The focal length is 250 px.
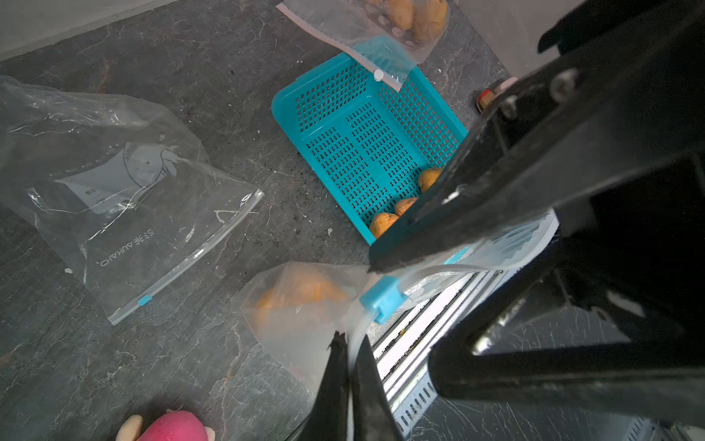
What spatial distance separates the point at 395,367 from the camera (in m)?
0.423

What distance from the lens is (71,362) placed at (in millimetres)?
330

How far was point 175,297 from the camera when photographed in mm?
372

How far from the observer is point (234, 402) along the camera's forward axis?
0.360 m

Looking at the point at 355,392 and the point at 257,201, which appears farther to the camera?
the point at 257,201

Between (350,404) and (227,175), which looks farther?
(227,175)

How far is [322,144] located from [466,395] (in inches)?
17.62

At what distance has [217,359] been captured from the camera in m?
0.367

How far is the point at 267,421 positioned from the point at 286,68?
57.6cm

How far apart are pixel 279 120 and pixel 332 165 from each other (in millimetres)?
138

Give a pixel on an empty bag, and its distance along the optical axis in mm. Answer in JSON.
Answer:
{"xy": [125, 199], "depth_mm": 378}

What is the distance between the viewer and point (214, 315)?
0.378 metres

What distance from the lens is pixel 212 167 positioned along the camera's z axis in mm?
412

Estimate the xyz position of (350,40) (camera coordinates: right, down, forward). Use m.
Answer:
(-0.003, -0.269, 0.417)

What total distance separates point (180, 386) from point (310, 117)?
1.434ft

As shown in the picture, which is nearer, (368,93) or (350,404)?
(350,404)

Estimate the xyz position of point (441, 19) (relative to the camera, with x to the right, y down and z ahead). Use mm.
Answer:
(193, -385, 529)

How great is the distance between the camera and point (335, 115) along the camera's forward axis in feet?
1.604
